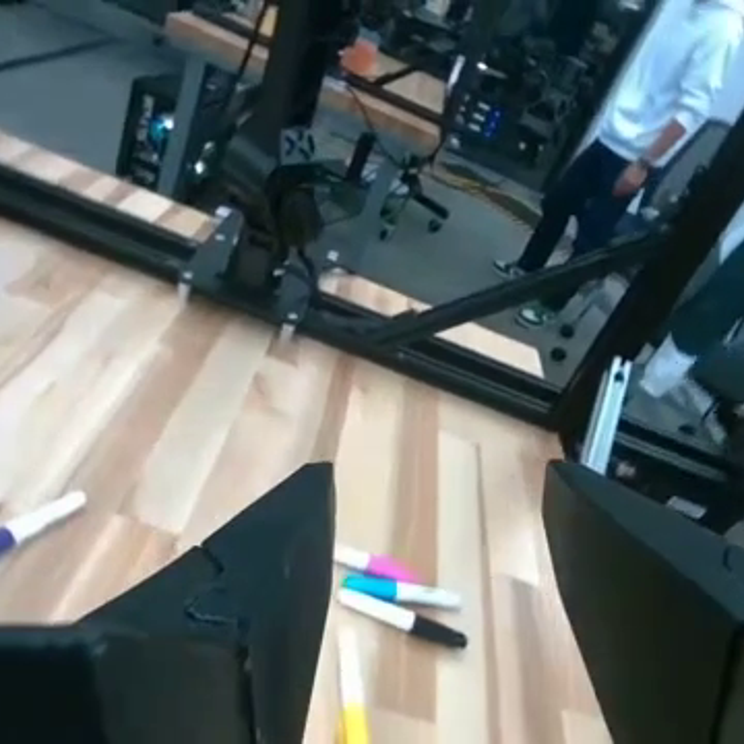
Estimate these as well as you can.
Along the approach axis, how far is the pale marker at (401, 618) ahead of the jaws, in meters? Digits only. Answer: 0.256
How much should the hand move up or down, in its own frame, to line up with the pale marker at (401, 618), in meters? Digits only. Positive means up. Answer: -0.238
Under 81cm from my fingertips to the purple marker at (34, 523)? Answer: Yes.
